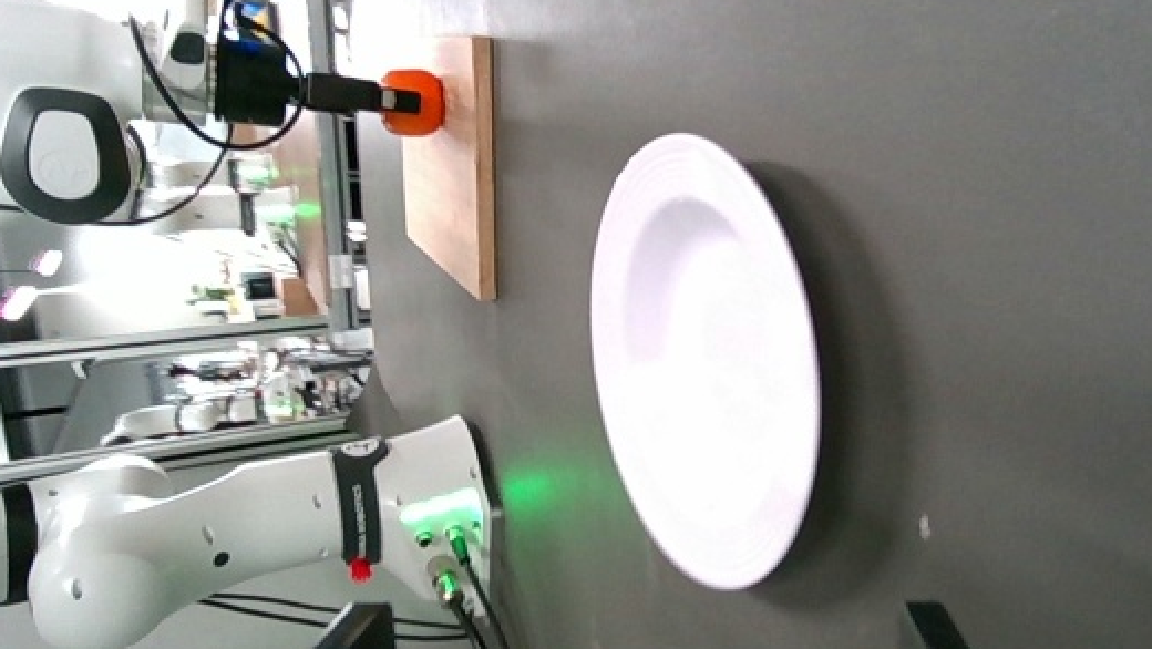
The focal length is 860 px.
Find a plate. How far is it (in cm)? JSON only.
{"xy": [710, 359], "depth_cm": 45.1}
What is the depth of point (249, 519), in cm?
79.5
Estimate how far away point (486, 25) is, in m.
0.743
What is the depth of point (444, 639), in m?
0.967
